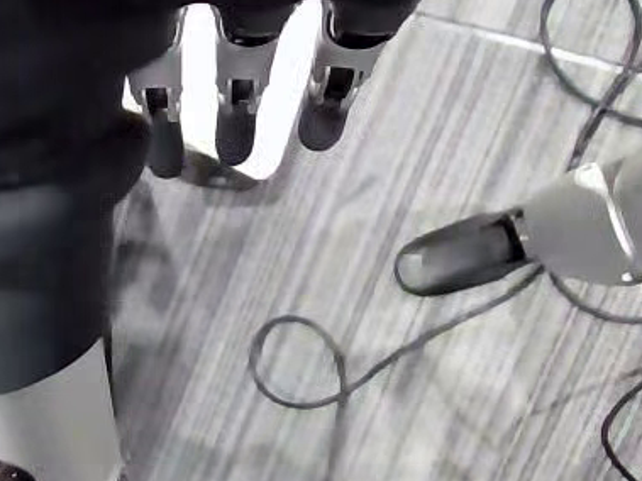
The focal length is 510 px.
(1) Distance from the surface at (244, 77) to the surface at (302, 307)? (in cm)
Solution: 46.2
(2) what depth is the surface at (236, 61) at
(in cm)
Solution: 15.1
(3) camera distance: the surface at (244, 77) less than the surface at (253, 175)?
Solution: Yes
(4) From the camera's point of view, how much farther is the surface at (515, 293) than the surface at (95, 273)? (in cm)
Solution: 53.8
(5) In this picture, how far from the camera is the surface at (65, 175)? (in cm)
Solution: 5.2
